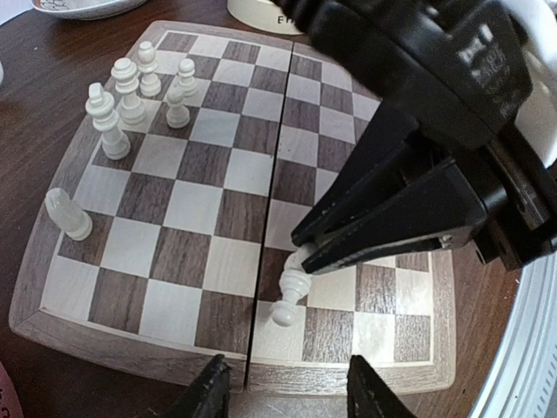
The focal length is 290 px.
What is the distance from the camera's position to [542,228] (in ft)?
0.23

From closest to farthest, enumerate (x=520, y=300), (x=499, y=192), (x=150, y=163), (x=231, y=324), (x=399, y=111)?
1. (x=499, y=192)
2. (x=399, y=111)
3. (x=231, y=324)
4. (x=150, y=163)
5. (x=520, y=300)

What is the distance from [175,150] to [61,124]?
0.12m

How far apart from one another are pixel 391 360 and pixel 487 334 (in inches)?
5.13

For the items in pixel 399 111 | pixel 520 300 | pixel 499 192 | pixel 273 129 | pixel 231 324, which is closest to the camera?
pixel 499 192

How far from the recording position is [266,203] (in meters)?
0.18

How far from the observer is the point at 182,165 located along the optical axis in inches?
6.77

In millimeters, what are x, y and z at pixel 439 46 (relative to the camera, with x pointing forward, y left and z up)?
(28, -18, 21)

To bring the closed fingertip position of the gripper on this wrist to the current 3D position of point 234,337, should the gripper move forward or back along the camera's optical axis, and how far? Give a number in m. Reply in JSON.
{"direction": "forward", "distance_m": 0.049}

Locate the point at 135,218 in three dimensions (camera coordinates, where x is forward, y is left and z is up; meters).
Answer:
(0.152, 0.087, 0.000)

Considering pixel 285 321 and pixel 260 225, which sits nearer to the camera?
pixel 285 321

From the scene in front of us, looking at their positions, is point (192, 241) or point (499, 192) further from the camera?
point (192, 241)

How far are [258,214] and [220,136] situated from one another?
0.06m

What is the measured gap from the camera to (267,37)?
245 millimetres

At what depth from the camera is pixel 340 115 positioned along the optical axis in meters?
0.22

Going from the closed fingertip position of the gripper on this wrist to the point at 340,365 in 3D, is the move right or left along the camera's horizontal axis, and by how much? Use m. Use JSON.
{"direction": "right", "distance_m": 0.029}

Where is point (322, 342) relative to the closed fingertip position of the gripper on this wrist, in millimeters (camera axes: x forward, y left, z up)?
(58, -19, -16)

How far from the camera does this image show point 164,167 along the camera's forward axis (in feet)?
0.55

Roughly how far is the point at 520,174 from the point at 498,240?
38mm

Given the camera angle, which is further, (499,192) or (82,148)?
(82,148)

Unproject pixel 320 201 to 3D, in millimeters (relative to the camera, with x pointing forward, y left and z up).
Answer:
(127, -15, 7)

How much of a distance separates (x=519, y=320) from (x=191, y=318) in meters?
0.30

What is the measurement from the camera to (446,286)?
0.613 feet

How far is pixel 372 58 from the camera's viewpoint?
0.104 ft

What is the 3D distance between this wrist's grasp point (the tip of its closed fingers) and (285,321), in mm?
40

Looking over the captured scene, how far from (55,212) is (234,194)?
10.2 centimetres

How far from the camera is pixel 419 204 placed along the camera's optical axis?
9.2 cm
